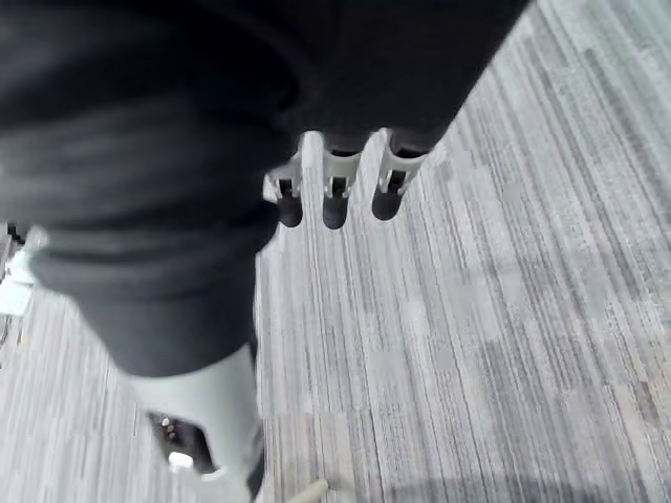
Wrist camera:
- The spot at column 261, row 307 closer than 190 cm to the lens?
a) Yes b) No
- a
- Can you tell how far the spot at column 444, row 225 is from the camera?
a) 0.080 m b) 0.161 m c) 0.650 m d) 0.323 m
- c
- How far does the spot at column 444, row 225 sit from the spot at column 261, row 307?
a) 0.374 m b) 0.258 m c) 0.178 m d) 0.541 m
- d
